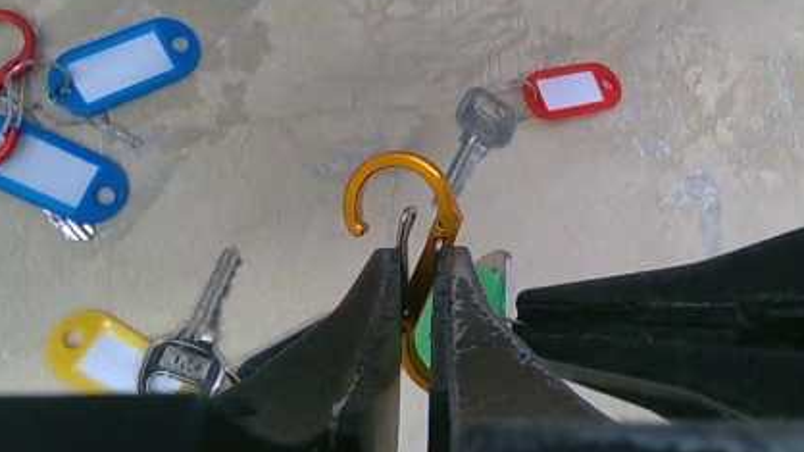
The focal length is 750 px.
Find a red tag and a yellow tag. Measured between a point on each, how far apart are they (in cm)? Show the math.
Red tag: pixel (581, 89), depth ≈ 31.6 cm
Yellow tag: pixel (95, 352), depth ≈ 22.9 cm
Gap across the image ≈ 18.5 cm
Depth gap = 31.6 − 22.9 = 8.7 cm
Distance = √(gap across the image² + depth gap²) = √(18.5² + 8.7²) = 20.4 cm
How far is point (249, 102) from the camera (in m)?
0.264
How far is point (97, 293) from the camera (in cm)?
23.4
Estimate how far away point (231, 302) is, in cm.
25.0
